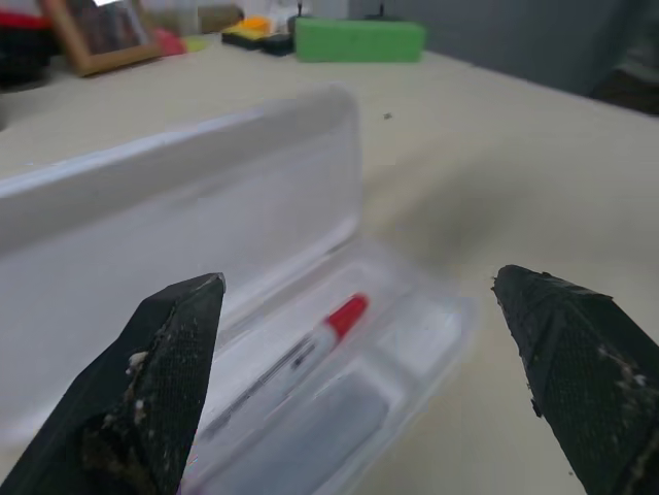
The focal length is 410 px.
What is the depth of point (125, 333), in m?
0.068
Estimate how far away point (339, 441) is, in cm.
17.2
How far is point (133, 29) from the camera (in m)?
0.527
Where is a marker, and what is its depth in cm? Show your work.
Pixel: (241, 418)
Edge pixels: (266, 372), (288, 395)
Size in the image = √((288 − 266)² + (395 − 372)²) = 32 px
True size ≈ 1.5 cm
Distance = focal length × true size / size in the image = 410 × 1.5 / 32 = 19.2 cm
